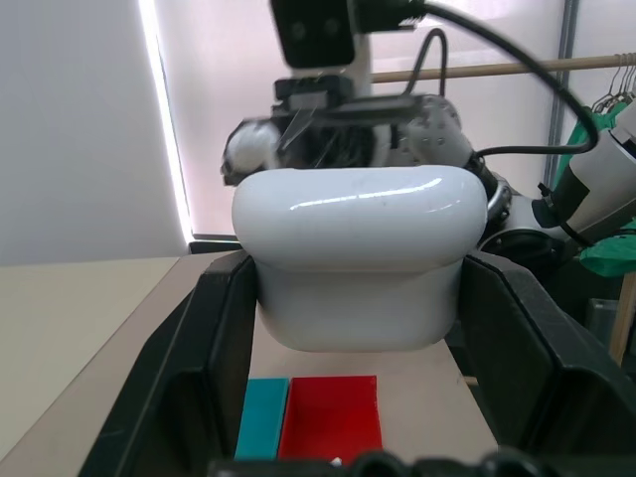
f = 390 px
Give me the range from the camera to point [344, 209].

7.9 centimeters

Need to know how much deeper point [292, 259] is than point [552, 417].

2.2 centimeters

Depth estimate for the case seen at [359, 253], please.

8.1 centimeters

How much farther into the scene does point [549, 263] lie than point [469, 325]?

26.0 centimeters

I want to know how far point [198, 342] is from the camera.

6.4 centimeters

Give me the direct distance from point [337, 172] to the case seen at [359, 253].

1.9 centimeters

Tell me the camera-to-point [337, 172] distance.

8.6 centimeters

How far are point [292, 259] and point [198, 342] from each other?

2.7 centimeters

